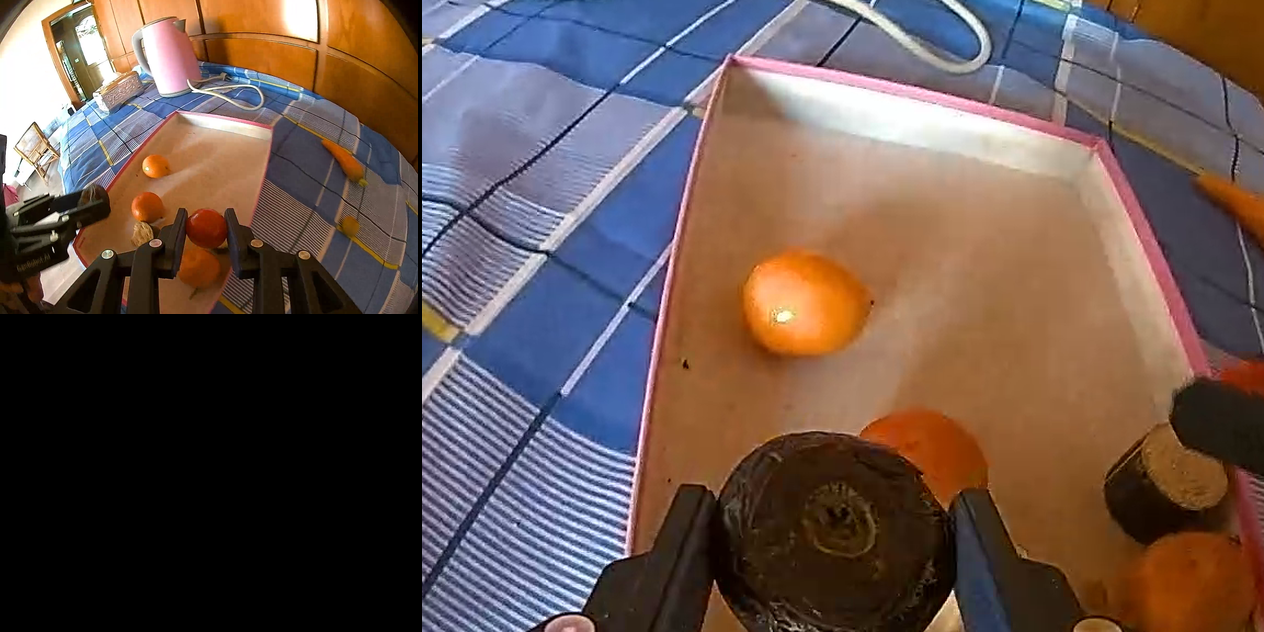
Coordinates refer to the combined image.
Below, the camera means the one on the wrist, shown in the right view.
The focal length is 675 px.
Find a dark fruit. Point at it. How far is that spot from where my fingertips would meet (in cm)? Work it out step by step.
Where the fingertips would meet: pixel (828, 501), depth ≈ 13.1 cm
Dark fruit: pixel (837, 555), depth ≈ 10.2 cm
Forward = object depth - fingertip depth = 10.2 - 13.1 = -2.9 cm
Right of the fingertips ≈ 0.1 cm
Down from the fingertips ≈ 0.2 cm
Total distance = sqrt(forward^2 + right^2 + down^2) = sqrt((-2.9)^2 + 0.1^2 + 0.2^2) = 2.9 cm
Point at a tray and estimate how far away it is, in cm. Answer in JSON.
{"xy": [677, 264], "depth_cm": 20.0}
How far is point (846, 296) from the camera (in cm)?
20.2
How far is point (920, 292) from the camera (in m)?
0.248
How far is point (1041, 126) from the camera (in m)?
0.299
